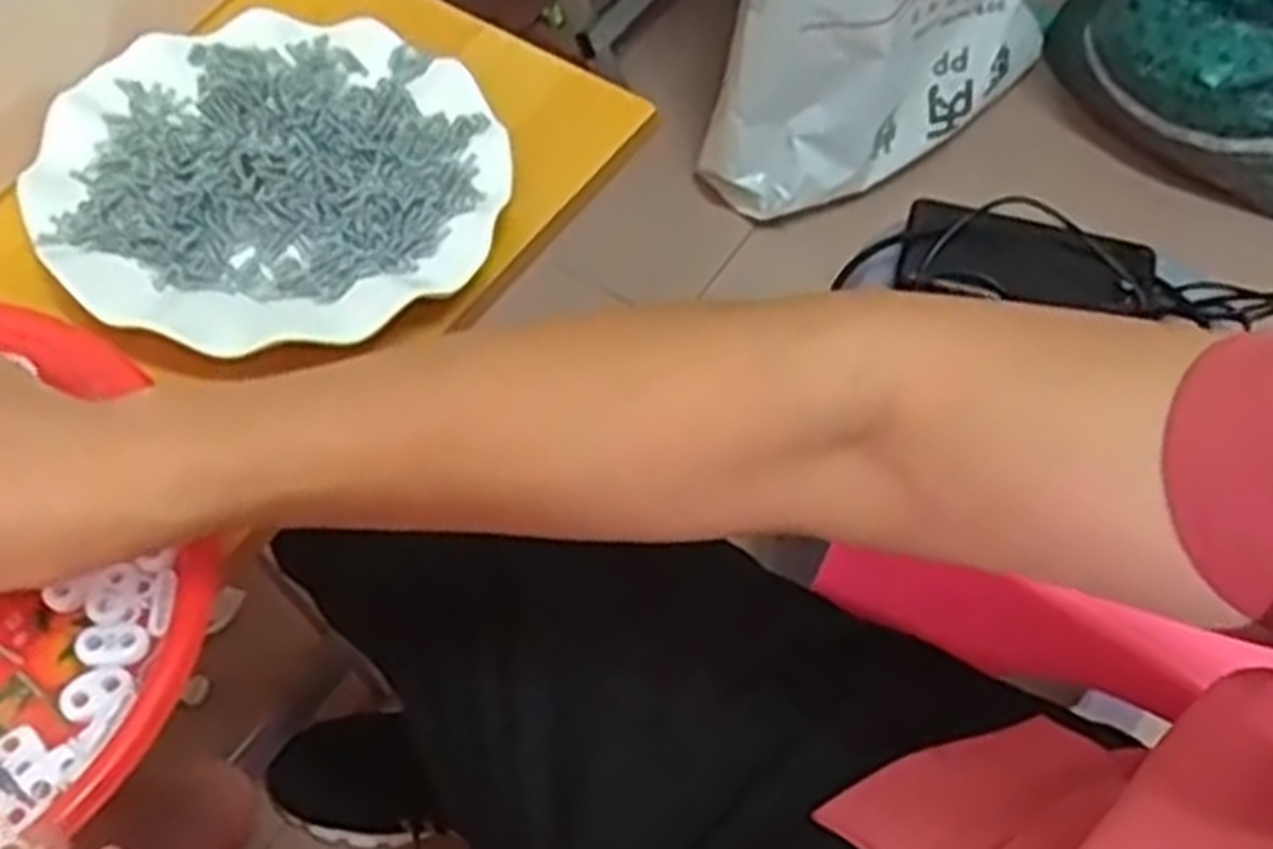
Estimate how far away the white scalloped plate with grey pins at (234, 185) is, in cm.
50.1
